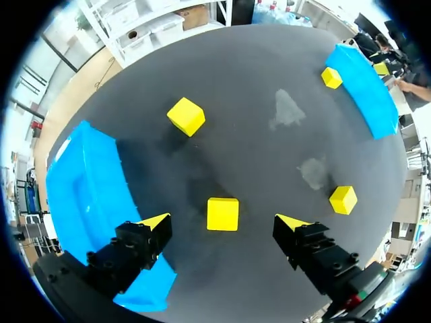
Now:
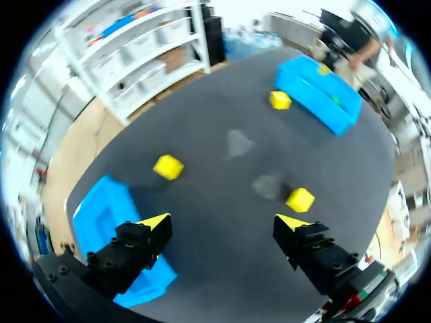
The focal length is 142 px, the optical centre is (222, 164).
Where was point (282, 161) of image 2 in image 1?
[331, 147]
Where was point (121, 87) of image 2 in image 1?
[132, 36]
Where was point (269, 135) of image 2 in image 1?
[320, 111]
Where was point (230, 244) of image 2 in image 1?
[258, 244]
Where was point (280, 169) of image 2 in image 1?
[328, 156]
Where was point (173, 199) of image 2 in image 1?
[184, 169]
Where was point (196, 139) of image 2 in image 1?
[230, 89]
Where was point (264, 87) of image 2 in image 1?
[314, 60]
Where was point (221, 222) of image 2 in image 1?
[253, 213]
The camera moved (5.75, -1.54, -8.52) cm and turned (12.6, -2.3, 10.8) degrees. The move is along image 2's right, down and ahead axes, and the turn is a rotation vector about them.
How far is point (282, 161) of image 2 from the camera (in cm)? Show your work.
Match in image 1: (331, 147)
Lens distortion: too large to triangulate
Depth ≈ 25.7 cm
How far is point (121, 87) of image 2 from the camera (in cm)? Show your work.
Match in image 1: (132, 36)
Lens distortion: too large to triangulate
Depth ≈ 89.2 cm
